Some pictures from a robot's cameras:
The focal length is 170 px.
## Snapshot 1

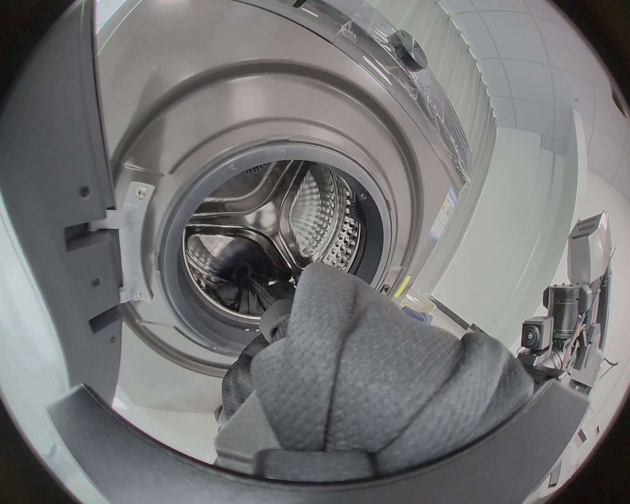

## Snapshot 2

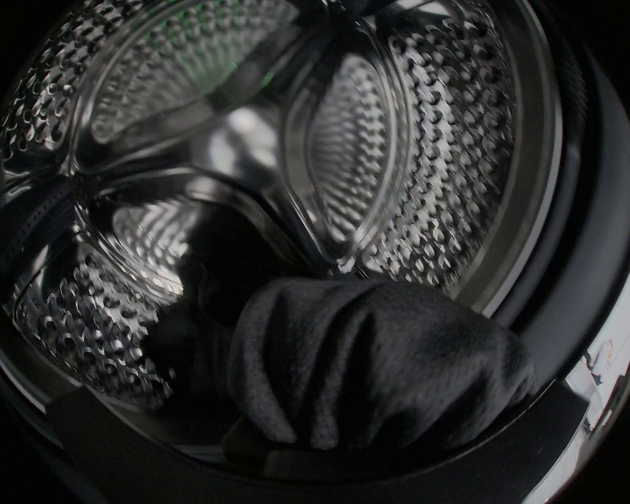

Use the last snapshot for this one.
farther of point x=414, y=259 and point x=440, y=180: point x=414, y=259
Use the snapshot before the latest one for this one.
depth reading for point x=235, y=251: 46.1 centimetres
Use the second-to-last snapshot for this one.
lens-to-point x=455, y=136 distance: 20.3 centimetres
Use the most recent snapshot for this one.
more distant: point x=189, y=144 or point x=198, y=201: point x=198, y=201
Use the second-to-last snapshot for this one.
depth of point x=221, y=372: 23.8 centimetres
